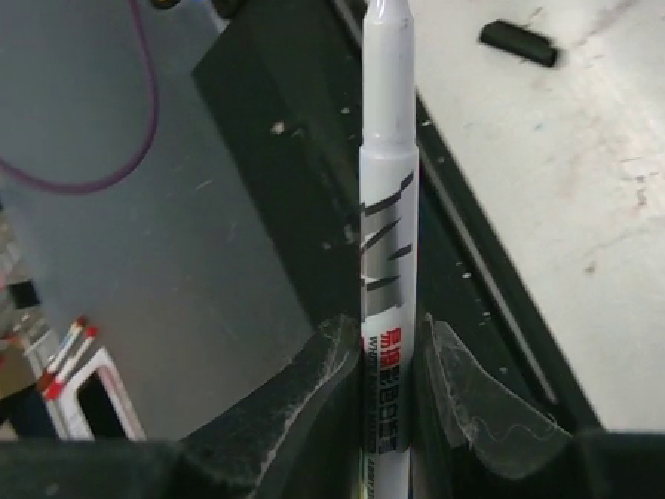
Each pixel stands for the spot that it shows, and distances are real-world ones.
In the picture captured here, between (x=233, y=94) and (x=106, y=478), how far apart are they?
463 mm

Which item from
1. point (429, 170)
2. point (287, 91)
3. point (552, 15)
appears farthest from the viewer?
point (287, 91)

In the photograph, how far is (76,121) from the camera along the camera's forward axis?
2.077 ft

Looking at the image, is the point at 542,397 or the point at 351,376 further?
the point at 542,397

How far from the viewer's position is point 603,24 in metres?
0.292

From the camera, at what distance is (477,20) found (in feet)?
1.103

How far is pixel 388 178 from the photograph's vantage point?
10.6 centimetres

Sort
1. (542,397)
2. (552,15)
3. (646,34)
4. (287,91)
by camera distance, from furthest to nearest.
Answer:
(287,91)
(542,397)
(552,15)
(646,34)

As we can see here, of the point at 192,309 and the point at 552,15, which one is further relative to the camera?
the point at 192,309

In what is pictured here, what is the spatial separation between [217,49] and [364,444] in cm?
41.2

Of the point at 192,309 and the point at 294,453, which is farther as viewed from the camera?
the point at 192,309

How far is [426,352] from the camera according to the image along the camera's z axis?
112mm

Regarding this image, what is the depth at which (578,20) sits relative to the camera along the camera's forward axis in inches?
11.80

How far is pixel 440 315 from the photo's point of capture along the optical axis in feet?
1.261

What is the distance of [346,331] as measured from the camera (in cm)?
12.5

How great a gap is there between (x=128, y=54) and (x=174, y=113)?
7.8 cm

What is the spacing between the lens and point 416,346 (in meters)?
0.122

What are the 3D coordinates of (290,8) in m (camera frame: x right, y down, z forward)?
(-0.027, -0.157, 0.424)

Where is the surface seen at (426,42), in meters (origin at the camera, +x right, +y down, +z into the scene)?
(0.054, -0.117, 0.360)

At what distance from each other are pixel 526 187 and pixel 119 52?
38.9 cm

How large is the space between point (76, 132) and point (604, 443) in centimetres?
66.8

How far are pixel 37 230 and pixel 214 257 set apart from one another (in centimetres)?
30.1

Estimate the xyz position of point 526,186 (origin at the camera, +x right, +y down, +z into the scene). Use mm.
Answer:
(103, -33, 332)
